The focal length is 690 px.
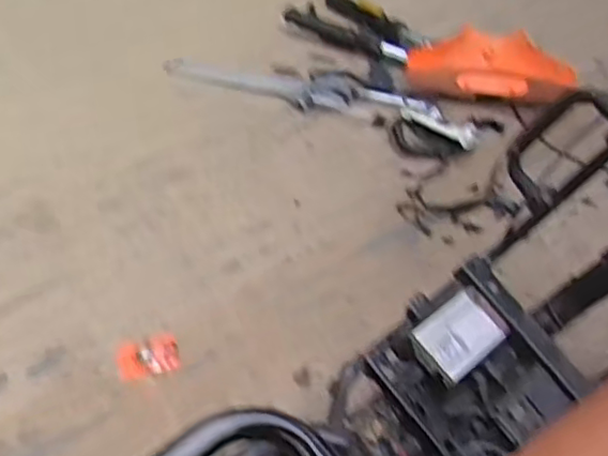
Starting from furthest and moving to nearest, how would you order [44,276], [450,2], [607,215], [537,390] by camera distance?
1. [450,2]
2. [607,215]
3. [44,276]
4. [537,390]

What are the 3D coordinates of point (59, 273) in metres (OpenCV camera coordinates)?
(-0.339, 0.063, 0.971)

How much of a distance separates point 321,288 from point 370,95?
41.4cm

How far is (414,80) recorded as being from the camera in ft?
4.060

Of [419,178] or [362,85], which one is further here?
[362,85]

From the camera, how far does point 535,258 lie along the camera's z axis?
1.006 meters

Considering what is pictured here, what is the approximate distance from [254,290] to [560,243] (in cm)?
46.7

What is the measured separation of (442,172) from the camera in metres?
1.128

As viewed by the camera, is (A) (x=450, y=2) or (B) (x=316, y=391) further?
(A) (x=450, y=2)

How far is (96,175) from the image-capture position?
112.4 cm

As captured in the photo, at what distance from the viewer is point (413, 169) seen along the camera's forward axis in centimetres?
112.9

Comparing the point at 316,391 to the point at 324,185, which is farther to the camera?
the point at 324,185

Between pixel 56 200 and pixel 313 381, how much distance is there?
0.501m

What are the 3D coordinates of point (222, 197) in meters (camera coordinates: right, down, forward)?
(-0.129, -0.048, 1.091)

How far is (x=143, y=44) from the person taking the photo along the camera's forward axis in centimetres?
140.6

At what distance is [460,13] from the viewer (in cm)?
141.8

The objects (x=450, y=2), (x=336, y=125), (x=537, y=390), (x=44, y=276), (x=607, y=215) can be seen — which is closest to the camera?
(x=537, y=390)

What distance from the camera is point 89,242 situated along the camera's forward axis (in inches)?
39.83

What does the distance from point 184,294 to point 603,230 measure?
647 mm

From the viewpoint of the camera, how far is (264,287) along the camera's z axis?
96.7cm

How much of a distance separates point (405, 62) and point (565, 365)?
2.206 feet

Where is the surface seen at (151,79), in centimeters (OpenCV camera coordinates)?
(-28.6, -27.8, 130.2)

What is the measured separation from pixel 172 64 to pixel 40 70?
25.3 cm
